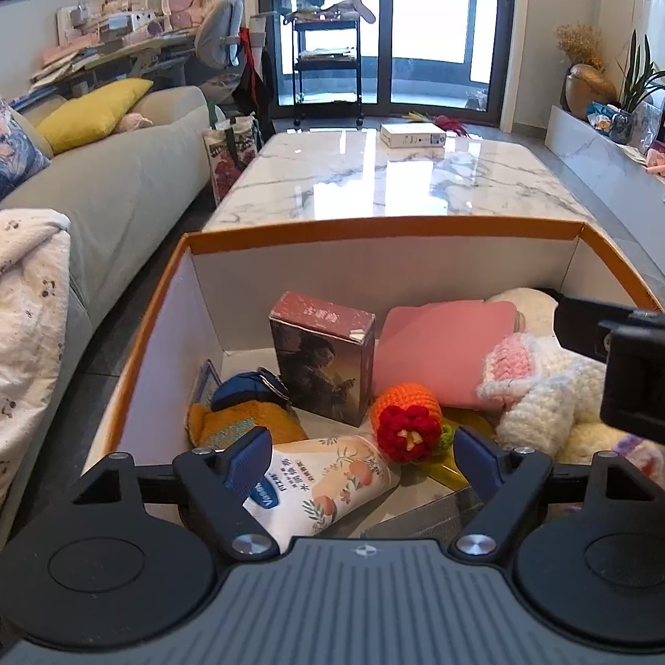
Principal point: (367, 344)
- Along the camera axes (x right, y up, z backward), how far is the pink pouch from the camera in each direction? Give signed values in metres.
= (0.047, -0.002, -0.239)
